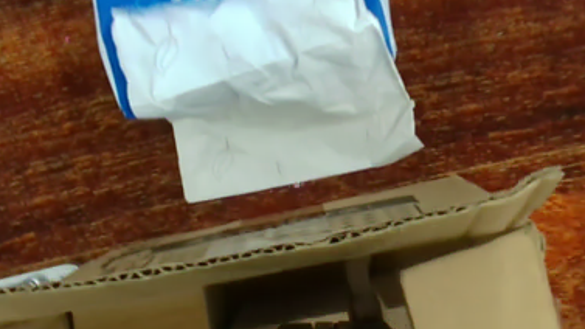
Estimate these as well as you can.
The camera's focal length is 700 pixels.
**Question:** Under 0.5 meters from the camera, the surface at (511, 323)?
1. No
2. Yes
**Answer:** 2.

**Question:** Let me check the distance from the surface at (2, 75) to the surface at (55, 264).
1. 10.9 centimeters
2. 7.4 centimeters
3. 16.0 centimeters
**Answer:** 1.

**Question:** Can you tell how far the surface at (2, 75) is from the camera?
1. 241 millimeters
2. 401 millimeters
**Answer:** 2.

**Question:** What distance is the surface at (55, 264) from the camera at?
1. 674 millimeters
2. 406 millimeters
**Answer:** 2.

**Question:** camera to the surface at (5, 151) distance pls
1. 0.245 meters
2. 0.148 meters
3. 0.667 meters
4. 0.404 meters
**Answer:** 4.

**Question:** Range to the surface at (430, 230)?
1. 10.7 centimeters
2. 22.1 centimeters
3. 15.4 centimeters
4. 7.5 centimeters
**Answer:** 2.

